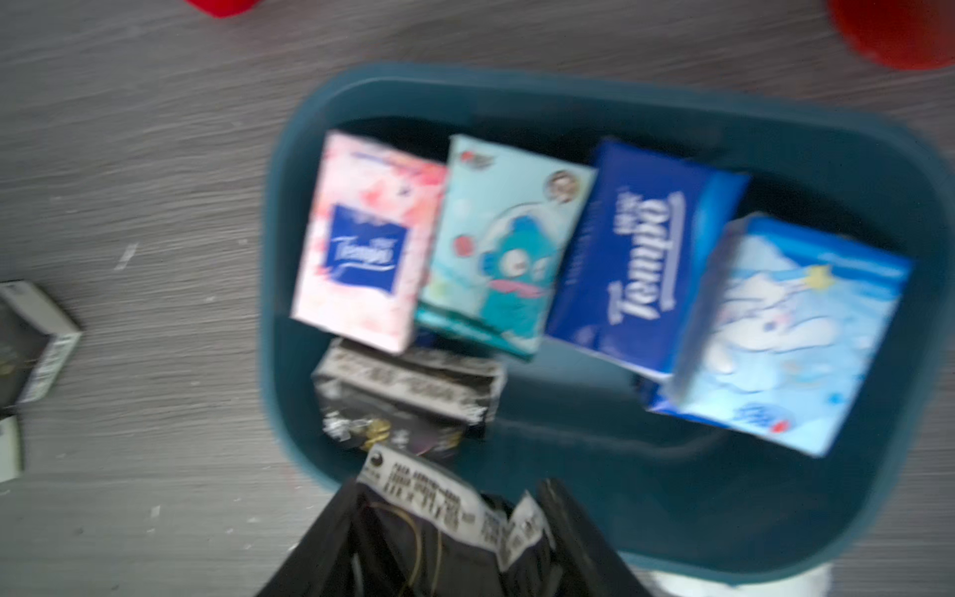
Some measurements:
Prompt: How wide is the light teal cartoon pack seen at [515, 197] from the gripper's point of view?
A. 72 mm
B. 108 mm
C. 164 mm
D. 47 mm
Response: D.

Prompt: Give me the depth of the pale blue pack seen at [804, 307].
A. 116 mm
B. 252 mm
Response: A.

